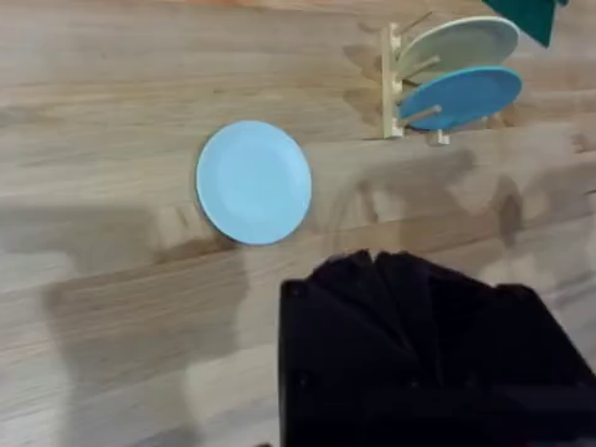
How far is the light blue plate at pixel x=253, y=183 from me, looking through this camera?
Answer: 16.5 inches
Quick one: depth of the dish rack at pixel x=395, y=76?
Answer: 19.5 inches
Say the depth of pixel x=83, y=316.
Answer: 13.4 inches
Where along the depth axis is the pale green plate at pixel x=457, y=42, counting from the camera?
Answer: 17.9 inches
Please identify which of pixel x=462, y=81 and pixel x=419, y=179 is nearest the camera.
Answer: Pixel x=462, y=81
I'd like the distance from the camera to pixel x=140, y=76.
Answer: 15.0 inches
